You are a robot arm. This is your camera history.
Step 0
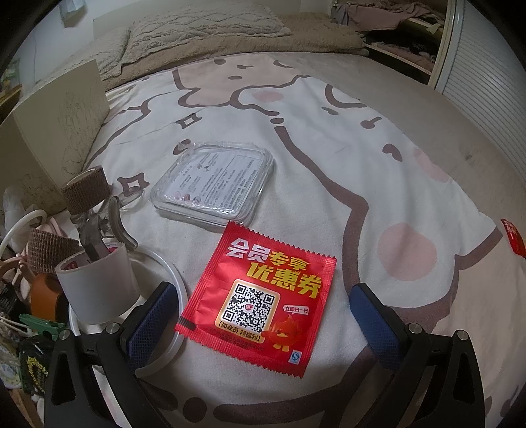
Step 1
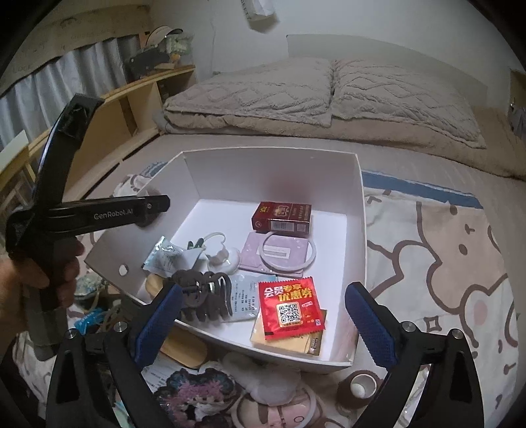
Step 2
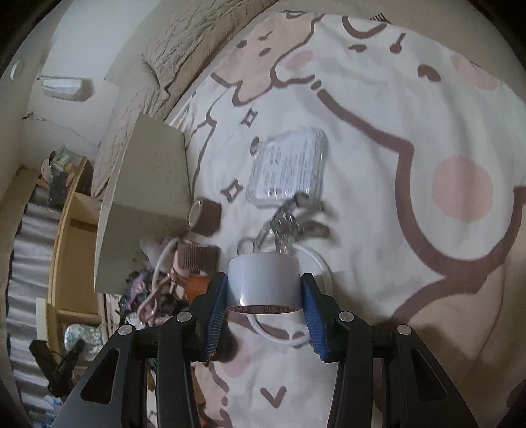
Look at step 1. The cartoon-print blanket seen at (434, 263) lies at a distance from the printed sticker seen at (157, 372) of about 410 millimetres.
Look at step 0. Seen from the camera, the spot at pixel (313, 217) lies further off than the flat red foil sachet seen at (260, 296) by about 31 millimetres.
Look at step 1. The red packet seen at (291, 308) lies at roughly 200 millimetres from the camera.
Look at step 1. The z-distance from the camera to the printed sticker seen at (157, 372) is 163 millimetres.
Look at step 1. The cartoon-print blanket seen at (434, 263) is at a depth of 233 millimetres.
